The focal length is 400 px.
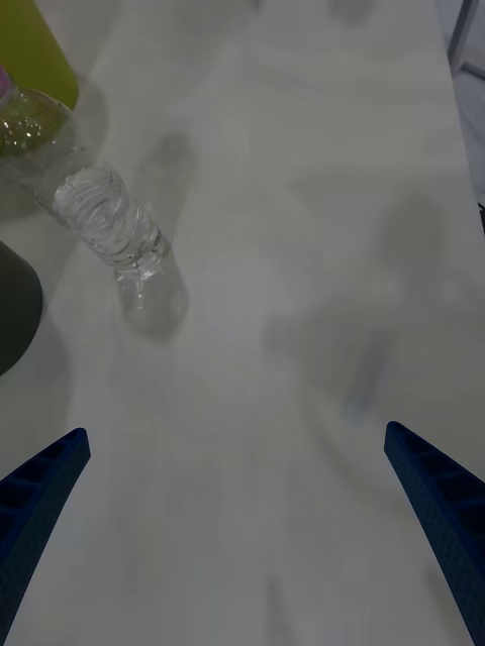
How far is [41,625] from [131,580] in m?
0.08

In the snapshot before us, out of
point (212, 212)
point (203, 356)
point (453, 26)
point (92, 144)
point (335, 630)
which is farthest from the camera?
point (453, 26)

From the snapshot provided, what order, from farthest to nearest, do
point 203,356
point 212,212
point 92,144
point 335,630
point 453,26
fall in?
point 453,26
point 92,144
point 212,212
point 203,356
point 335,630

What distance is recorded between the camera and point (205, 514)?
309 millimetres

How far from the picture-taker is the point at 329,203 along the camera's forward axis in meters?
0.38

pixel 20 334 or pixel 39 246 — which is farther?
pixel 39 246

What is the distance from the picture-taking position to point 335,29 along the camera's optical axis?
1.450 feet

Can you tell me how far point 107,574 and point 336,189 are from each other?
15.27 inches

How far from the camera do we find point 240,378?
337mm

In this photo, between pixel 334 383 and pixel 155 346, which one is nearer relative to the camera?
pixel 334 383

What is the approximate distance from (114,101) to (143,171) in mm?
117

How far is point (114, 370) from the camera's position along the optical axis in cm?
36.5

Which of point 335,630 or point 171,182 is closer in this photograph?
point 335,630

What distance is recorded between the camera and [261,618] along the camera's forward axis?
0.28 metres

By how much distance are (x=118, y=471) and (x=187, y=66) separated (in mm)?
456

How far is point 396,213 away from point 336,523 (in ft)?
0.87

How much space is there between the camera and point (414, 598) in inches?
10.42

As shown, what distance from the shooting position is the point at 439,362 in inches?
12.21

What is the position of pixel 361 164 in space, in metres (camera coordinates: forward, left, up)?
(0.383, -0.116, 0.156)

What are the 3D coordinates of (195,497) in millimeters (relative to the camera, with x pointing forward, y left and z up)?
(315, 36, -137)

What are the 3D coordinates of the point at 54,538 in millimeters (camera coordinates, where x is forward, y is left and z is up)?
(326, 155, -177)

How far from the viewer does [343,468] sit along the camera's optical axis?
0.30 metres

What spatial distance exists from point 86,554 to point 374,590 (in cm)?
22.2
